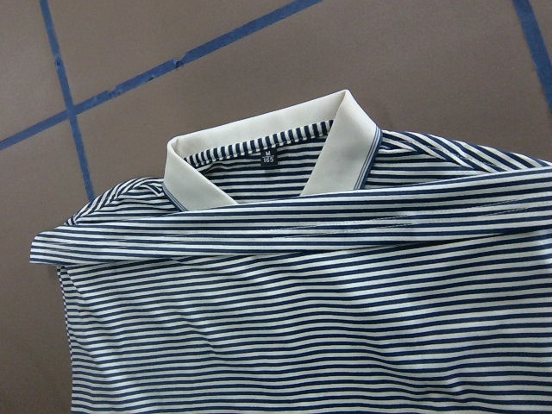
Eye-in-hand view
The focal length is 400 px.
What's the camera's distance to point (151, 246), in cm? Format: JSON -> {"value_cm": 34.0}
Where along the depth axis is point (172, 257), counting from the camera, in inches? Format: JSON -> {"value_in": 13.4}
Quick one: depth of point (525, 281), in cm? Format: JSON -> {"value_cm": 26.8}
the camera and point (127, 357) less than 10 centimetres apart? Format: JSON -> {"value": false}
